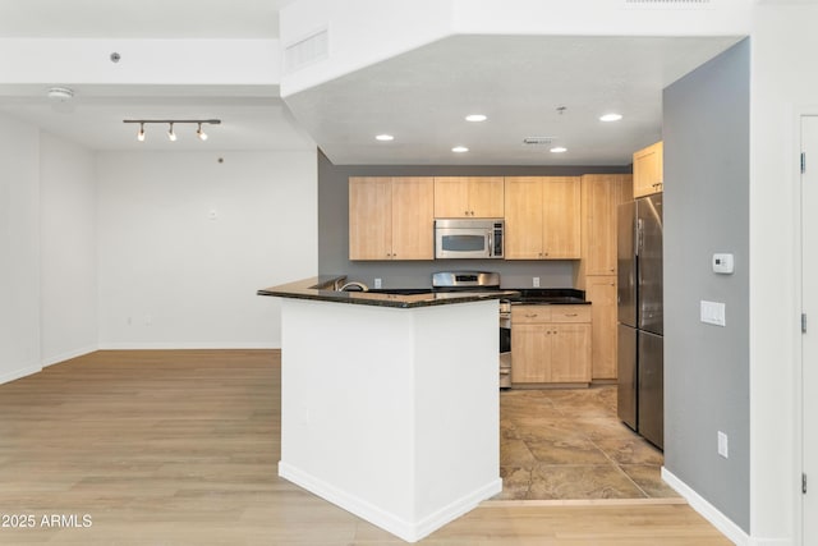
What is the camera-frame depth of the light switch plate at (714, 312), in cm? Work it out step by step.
Opposite edges: (713, 301), (713, 325)
Physical span across the line of sight ≈ 12.3 cm
Span in pixels = 325 − 301 = 24 px
Focal length ≈ 510 px
Depth = focal length × physical span ÷ span in pixels = 510 × 12.3 ÷ 24 = 261.4 cm
